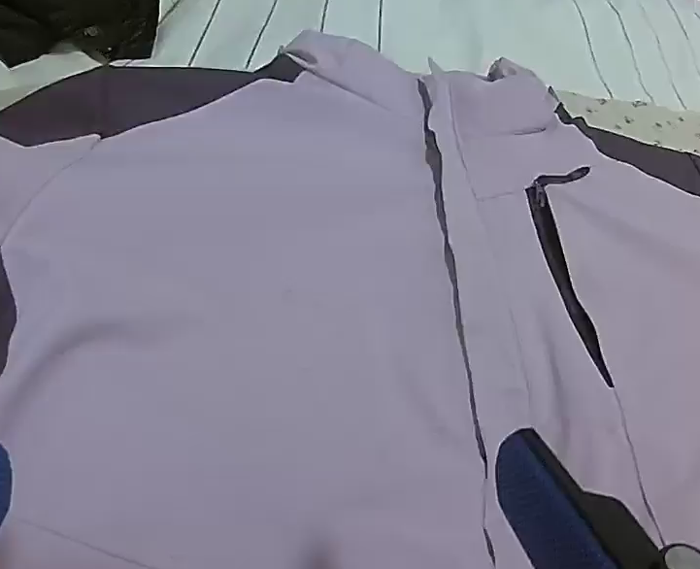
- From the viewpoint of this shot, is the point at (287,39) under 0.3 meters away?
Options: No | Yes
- No
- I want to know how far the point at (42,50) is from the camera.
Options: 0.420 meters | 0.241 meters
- 0.420 meters
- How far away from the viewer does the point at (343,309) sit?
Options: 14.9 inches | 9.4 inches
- 9.4 inches
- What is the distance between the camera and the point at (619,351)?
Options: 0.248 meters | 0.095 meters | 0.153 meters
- 0.248 meters
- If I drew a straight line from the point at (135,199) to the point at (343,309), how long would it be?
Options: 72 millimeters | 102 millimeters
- 102 millimeters
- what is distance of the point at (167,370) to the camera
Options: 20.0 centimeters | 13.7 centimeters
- 20.0 centimeters
